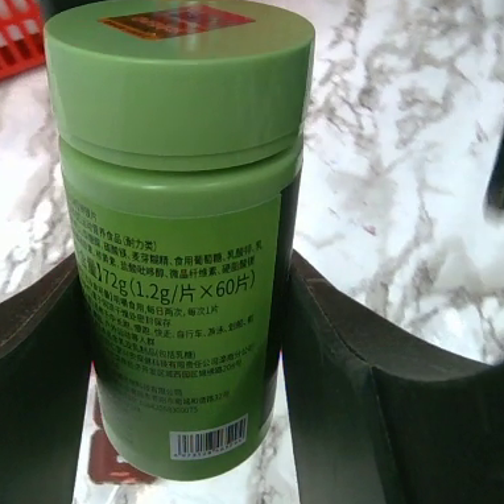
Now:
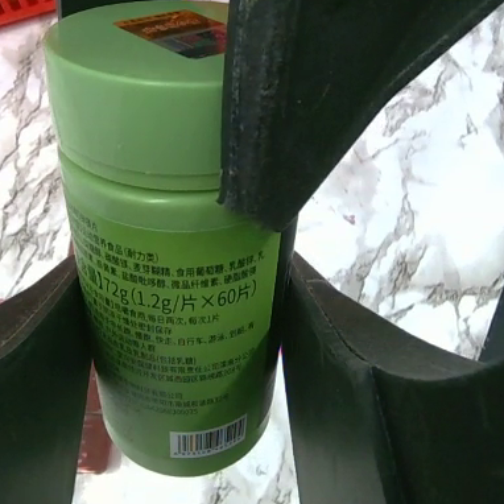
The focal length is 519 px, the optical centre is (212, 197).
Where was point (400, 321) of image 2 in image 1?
[426, 325]
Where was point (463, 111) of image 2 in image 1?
[473, 120]
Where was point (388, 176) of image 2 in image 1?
[404, 187]
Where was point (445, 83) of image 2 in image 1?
[453, 95]
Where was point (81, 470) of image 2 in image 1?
[133, 481]
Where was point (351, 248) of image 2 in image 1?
[373, 258]
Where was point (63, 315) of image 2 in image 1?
on the gripper
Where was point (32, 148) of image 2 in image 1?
hidden
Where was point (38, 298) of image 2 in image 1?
on the gripper
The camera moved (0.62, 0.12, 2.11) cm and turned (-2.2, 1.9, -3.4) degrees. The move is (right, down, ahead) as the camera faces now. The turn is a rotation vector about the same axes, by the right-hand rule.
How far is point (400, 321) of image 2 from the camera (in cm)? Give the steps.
Same point in image 1: (426, 325)
Lens distortion: small
Corrected for the turn = (426, 325) rotated by (2.2, -1.9, 3.4) degrees = (397, 314)
Shift in y = 314 - 321 = -7 px, too small to triangulate
Depth by eye: about 32.8 cm
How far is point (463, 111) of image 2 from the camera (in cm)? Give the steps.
Same point in image 1: (473, 120)
Lens distortion: small
Corrected for the turn = (473, 120) rotated by (2.2, -1.9, 3.4) degrees = (458, 116)
Shift in x = 458 - 463 = -5 px, too small to triangulate
Depth by eye: about 40.9 cm
